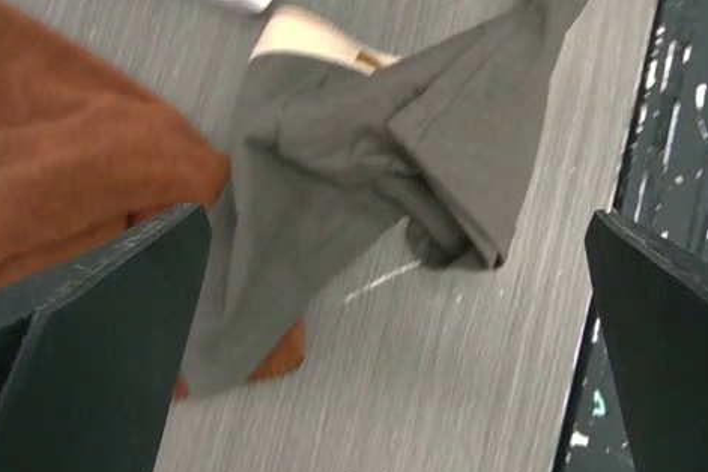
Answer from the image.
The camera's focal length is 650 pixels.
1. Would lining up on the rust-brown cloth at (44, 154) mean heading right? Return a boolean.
false
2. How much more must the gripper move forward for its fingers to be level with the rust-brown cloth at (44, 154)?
around 0.108 m
